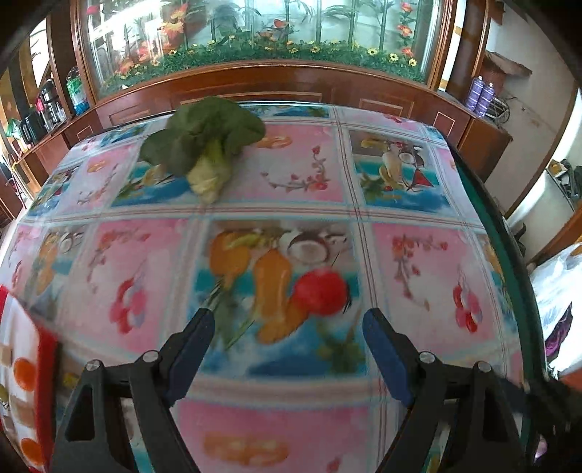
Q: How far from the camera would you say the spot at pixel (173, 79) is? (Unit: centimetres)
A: Its depth is about 67.5 centimetres.
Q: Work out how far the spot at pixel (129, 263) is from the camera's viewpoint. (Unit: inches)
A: Close to 6.3 inches.
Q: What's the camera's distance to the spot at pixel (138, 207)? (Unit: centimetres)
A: 19.5 centimetres.
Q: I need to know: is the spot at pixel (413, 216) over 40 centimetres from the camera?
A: no
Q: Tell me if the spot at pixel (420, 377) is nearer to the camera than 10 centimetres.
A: yes
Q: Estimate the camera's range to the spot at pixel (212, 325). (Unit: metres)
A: Roughly 0.105 metres from the viewpoint.
